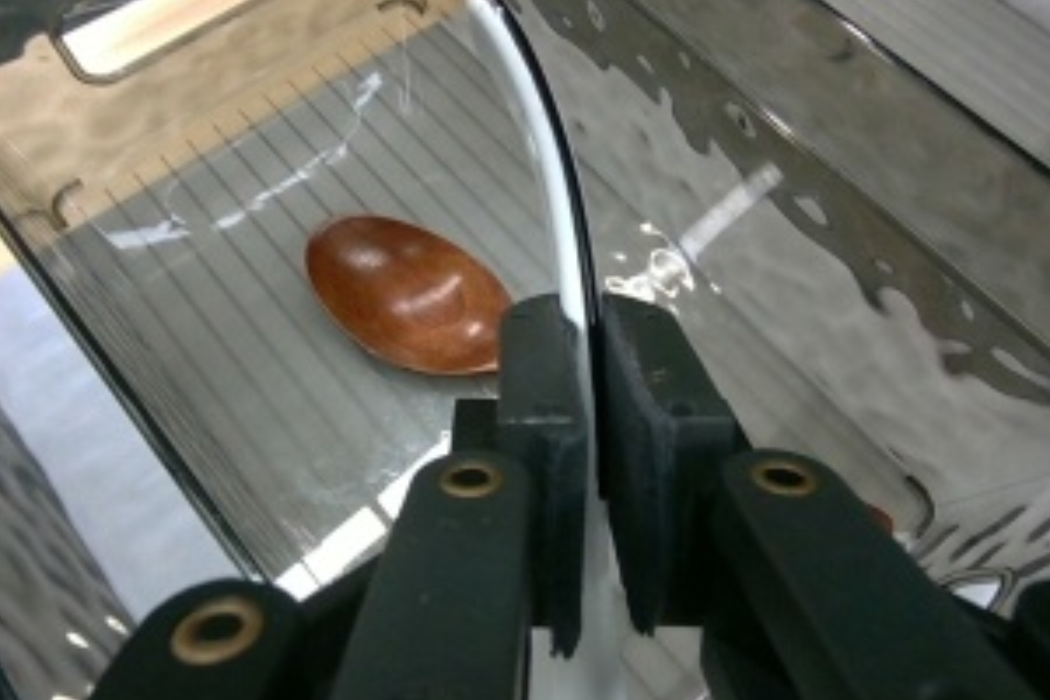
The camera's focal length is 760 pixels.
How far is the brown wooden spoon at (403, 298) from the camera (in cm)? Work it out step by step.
Real size ≈ 4.1 cm
Edge pixels: (385, 360), (424, 229)
Size in the image = √((424 − 385)² + (360 − 229)²) = 137 px
Distance from the camera = focal length × real size / size in the image = 760 × 4.1 / 137 = 22.7 cm
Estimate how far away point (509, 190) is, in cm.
25.6
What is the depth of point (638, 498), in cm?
8.0
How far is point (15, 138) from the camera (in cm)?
21.9
